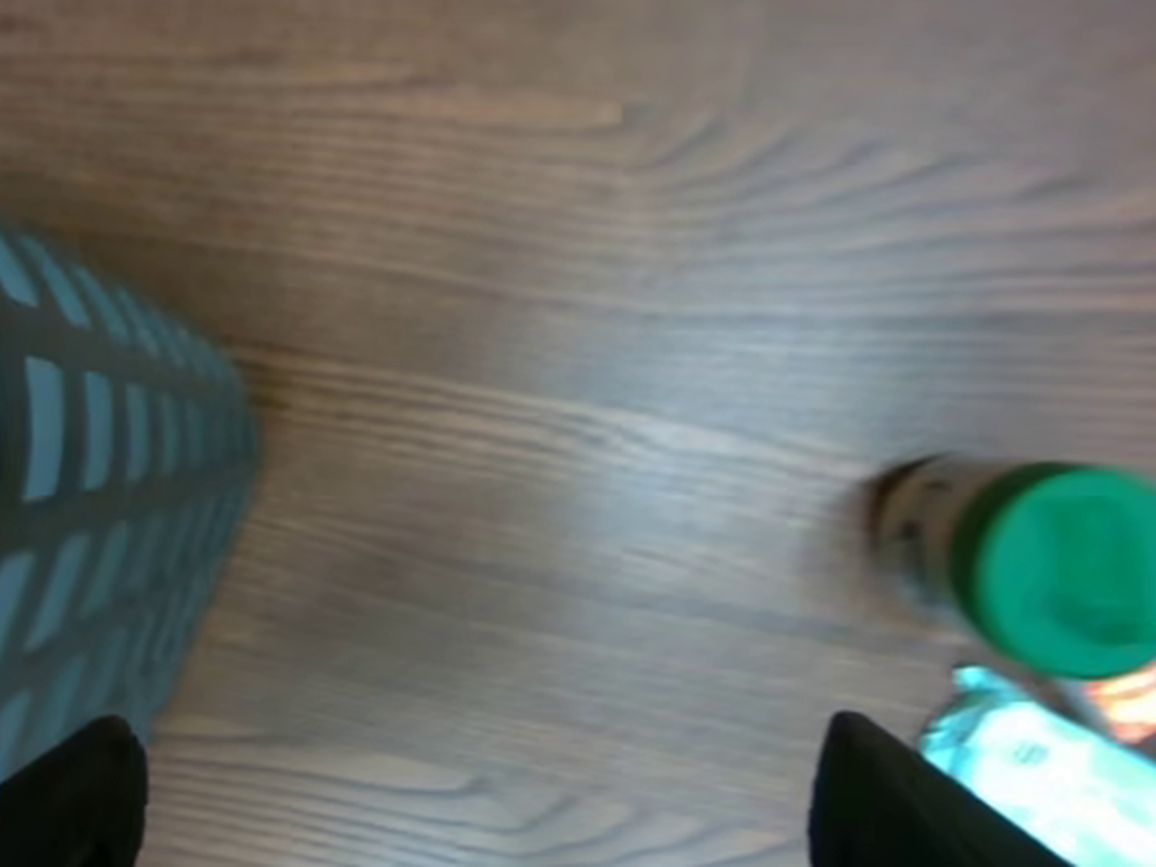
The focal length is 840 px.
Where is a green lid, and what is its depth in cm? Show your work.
Location: (1072, 556)
Endpoints: (1076, 468), (1076, 677)
Apparent size = 677 - 468 = 209 px
Physical size ≈ 6.4 cm
Depth = focal length * physical size / apparent size = 840 * 6.4 / 209 = 25.7 cm
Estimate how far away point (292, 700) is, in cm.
36.3
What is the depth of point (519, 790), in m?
0.357
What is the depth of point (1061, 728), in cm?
31.3
